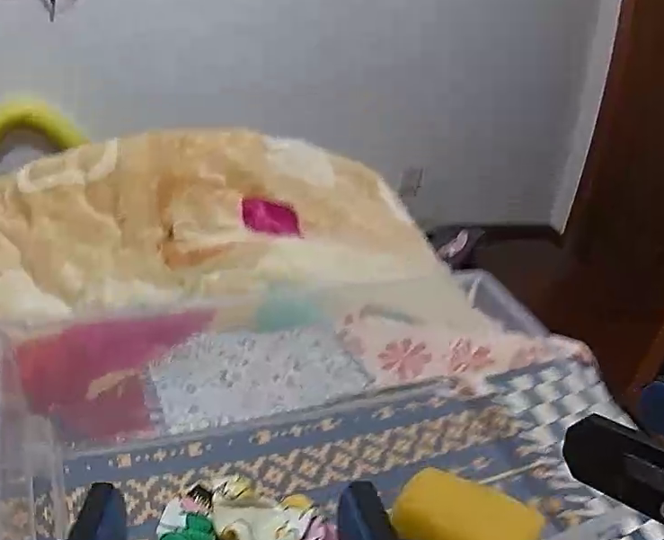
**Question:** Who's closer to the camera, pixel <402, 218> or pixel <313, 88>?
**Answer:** pixel <402, 218>

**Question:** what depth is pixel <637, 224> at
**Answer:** ~6.5 ft

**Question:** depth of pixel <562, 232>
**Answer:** ~7.9 ft

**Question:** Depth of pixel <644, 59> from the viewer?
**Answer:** ~6.1 ft

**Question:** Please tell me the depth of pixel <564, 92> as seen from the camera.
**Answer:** ~6.9 ft

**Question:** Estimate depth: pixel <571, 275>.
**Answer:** ~7.1 ft

